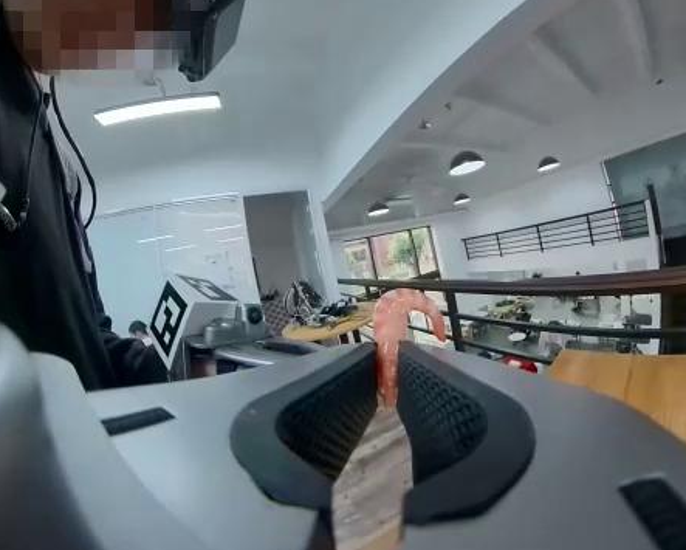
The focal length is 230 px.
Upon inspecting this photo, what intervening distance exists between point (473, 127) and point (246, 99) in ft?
12.825

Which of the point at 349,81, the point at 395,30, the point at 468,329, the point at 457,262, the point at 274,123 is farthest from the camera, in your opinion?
the point at 457,262

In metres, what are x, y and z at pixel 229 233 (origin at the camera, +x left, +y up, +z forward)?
(1.317, 0.447, 2.625)

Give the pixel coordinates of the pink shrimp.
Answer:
[394, 326]

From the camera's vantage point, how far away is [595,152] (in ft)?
8.534

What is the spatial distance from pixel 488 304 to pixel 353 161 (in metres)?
6.700

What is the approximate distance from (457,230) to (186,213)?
726.9cm

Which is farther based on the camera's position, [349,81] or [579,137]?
[579,137]

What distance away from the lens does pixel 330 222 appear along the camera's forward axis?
17.485 ft

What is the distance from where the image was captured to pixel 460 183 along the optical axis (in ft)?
18.715

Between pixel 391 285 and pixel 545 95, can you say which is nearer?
pixel 391 285

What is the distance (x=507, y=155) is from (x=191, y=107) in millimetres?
6101

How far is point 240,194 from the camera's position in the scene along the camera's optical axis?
2627 millimetres

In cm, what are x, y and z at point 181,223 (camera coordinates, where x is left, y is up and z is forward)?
(184.8, 51.1, 244.2)

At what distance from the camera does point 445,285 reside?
4.435 ft

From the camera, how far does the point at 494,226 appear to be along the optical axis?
5.726 m

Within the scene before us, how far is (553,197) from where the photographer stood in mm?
3880

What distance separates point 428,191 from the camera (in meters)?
5.488
